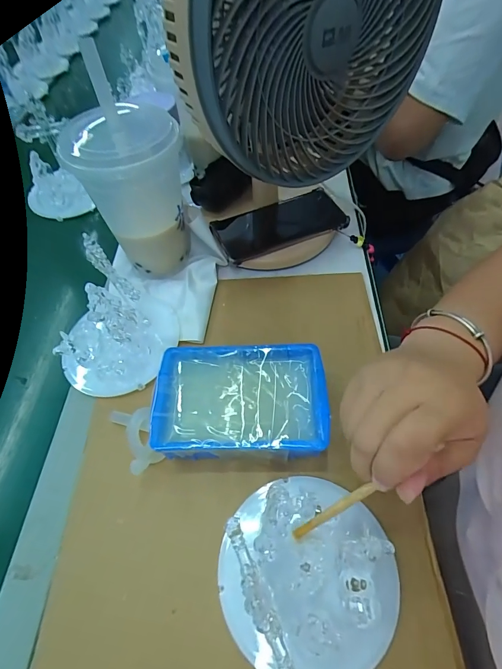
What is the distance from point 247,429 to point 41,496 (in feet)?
0.654

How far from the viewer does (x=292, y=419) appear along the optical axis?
0.309 meters

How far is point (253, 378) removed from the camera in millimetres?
316

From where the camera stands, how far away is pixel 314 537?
0.881 ft

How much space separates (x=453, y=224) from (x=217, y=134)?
0.538m

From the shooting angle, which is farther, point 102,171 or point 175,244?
point 175,244

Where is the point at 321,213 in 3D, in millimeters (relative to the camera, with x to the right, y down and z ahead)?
(97, -167, 486)

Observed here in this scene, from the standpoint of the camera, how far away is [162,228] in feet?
1.293

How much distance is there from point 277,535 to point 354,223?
41.3 cm

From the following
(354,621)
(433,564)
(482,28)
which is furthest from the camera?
(482,28)

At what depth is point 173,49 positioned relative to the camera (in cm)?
24.6

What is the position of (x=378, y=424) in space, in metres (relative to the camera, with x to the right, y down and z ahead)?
(0.069, 0.049, 0.192)

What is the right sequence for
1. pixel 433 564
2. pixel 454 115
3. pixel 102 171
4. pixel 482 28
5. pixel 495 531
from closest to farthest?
pixel 495 531
pixel 433 564
pixel 102 171
pixel 482 28
pixel 454 115

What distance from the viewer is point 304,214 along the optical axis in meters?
0.488

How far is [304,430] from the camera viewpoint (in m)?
0.294

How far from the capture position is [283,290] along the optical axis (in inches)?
16.82

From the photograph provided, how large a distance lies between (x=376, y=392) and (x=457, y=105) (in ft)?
1.395

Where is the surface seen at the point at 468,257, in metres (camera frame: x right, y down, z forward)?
(0.381, -0.135, 0.619)

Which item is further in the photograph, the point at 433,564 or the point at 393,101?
the point at 393,101

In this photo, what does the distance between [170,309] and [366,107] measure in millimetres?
283

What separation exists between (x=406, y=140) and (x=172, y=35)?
0.335 metres

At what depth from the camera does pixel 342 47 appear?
273mm

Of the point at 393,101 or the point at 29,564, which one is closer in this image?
the point at 29,564
